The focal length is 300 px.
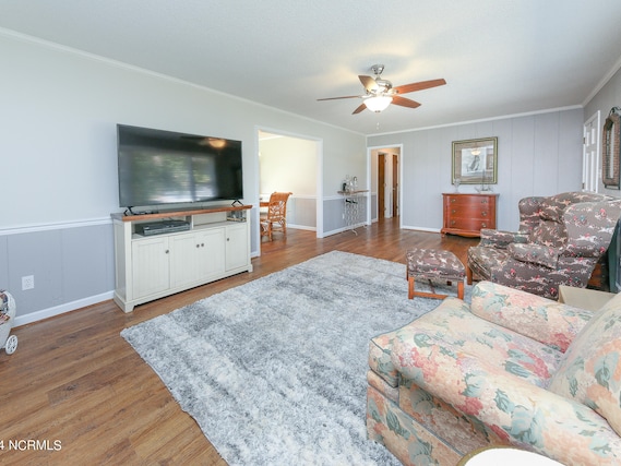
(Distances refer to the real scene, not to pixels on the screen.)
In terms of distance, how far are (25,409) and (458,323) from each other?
7.67 feet

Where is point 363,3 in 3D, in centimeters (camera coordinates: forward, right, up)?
(208, 37, 160)

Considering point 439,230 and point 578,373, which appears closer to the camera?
point 578,373

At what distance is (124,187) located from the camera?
288cm

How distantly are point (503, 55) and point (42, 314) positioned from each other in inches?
195

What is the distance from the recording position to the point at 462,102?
4.54 metres

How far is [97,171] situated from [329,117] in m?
3.82

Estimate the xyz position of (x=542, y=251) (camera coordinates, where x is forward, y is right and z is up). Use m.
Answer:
(2.47, 1.95, -0.15)

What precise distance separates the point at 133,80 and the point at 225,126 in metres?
1.15

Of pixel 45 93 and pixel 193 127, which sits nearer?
pixel 45 93

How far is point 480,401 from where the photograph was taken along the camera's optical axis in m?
0.80

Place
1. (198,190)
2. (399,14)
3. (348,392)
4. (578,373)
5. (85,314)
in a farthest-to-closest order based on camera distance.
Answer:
(198,190)
(85,314)
(399,14)
(348,392)
(578,373)

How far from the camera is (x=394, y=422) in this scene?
3.87 ft

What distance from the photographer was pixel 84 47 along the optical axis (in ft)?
8.81

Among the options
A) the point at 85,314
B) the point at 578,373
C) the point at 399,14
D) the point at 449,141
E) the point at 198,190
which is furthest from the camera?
the point at 449,141

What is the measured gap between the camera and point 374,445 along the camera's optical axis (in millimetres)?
1322

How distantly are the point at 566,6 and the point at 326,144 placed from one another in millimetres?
4297

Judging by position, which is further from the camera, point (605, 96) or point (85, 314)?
point (605, 96)

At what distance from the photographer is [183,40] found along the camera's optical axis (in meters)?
2.59

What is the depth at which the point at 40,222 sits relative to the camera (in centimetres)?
263

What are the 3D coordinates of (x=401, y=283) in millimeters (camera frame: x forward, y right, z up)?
(3381, 1032, -570)

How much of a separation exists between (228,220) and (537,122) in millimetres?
5656

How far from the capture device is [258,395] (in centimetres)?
167
